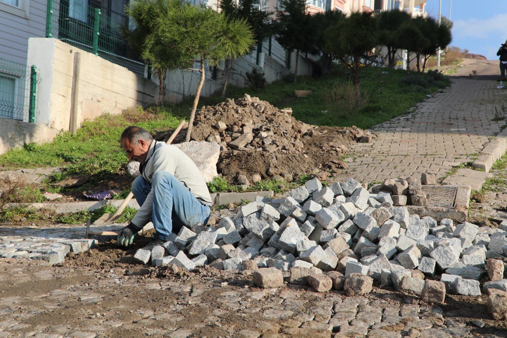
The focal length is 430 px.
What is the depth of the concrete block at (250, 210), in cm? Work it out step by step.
Edge pixels: (240, 212), (257, 205)
Physical size ≈ 19.3 cm
Size in the image = √((257 − 240)² + (212 − 205)²) = 18 px
Distance = focal length × physical size ÷ size in the image = 430 × 19.3 ÷ 18 = 461.1 cm
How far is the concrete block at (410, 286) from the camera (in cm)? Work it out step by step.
Edge pixels: (401, 281), (423, 287)
Physical size ≈ 16.5 cm
Size in the image = √((423 − 401)² + (287 − 281)²) = 23 px
Distance = focal length × physical size ÷ size in the image = 430 × 16.5 ÷ 23 = 308.5 cm
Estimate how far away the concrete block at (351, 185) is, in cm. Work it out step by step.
Edge pixels: (345, 195), (360, 183)
Physical size ≈ 21.4 cm
Size in the image = √((360 − 345)² + (195 − 183)²) = 19 px
Distance = focal length × physical size ÷ size in the image = 430 × 21.4 ÷ 19 = 484.3 cm
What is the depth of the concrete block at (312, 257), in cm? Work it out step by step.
Edge pixels: (301, 252), (320, 260)
Physical size ≈ 17.6 cm
Size in the image = √((320 − 301)² + (260 − 252)²) = 21 px
Distance = focal length × physical size ÷ size in the image = 430 × 17.6 ÷ 21 = 360.4 cm
